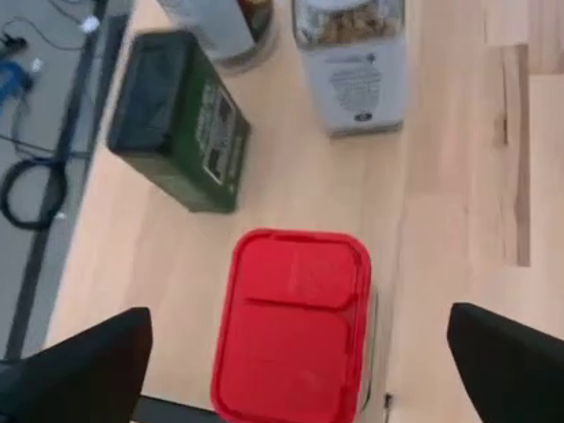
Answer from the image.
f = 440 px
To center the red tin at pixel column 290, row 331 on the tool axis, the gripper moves 0.3 centimetres to the left and 1.7 centimetres down.
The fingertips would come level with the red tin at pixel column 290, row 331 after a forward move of 2.7 centimetres.
